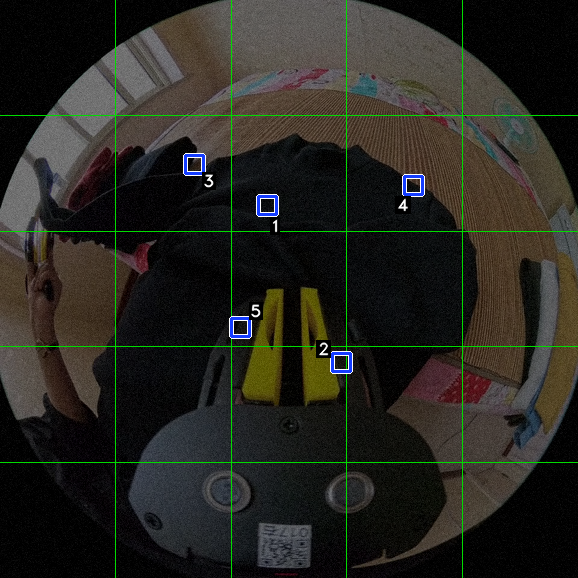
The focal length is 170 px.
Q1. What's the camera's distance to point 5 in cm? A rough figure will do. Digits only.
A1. 9

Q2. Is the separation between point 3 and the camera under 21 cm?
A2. no

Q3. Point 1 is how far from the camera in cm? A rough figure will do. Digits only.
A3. 21

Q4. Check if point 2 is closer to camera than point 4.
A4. yes

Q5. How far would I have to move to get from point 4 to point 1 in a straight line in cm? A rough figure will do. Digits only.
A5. 24

